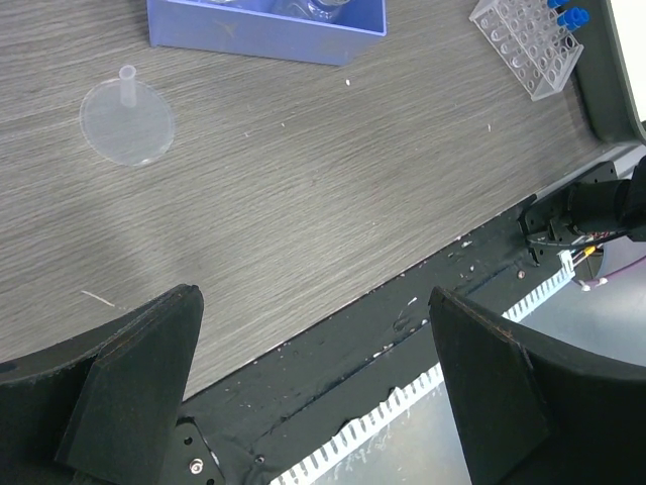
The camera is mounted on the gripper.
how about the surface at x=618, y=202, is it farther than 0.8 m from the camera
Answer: no
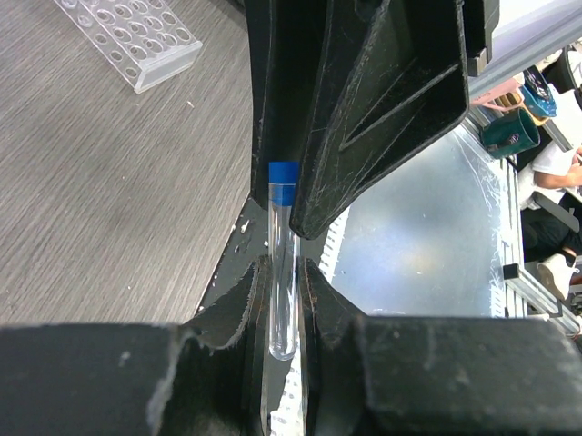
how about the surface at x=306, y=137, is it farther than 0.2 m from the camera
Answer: no
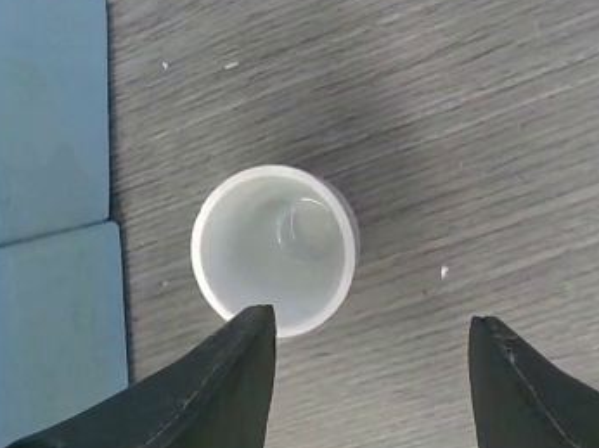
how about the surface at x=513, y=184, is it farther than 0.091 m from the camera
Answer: yes
